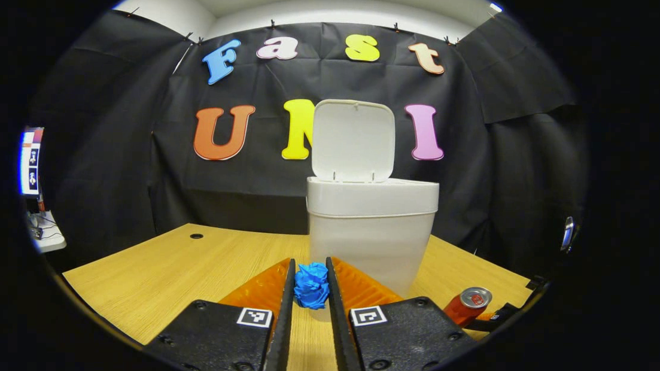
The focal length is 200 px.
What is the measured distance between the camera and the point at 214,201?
0.697 meters

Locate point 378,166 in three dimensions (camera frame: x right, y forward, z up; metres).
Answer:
(0.106, 0.406, 0.046)

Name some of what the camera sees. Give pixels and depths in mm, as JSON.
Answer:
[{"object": "bin", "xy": [371, 223], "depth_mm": 216}, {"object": "paper", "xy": [312, 284], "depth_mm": 115}, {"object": "desk", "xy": [170, 271], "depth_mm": 295}]

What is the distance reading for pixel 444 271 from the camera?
1.323ft

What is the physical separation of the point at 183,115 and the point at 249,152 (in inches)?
16.58

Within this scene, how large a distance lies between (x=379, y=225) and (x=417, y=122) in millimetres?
737

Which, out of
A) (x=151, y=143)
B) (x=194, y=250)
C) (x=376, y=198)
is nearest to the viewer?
(x=376, y=198)

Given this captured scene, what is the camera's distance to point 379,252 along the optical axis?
8.79 inches

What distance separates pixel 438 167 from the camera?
792 mm

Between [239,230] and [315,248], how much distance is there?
0.634m

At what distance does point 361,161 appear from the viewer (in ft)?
1.317

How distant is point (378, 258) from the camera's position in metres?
0.224

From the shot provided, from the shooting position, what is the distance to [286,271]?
12.5 cm

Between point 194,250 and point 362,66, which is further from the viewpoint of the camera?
point 362,66

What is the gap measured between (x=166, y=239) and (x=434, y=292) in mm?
809

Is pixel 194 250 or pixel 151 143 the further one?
pixel 151 143

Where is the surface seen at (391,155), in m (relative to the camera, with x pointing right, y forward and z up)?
(0.136, 0.404, 0.073)

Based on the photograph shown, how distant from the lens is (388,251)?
0.225 metres
